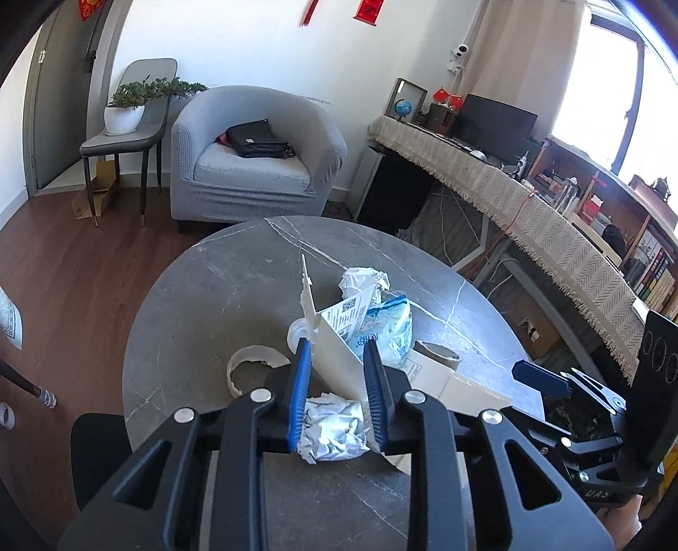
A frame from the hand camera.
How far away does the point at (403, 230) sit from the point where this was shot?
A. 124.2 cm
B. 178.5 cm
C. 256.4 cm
B. 178.5 cm
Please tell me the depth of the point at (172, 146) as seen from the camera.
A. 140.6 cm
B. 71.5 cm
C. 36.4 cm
B. 71.5 cm
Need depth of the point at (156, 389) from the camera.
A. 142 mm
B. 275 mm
A. 142 mm
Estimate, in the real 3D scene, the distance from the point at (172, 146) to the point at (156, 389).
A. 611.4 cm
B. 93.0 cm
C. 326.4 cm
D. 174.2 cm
B. 93.0 cm
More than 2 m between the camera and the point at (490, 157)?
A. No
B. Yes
A. No
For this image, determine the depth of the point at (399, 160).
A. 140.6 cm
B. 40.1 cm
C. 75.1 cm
A. 140.6 cm
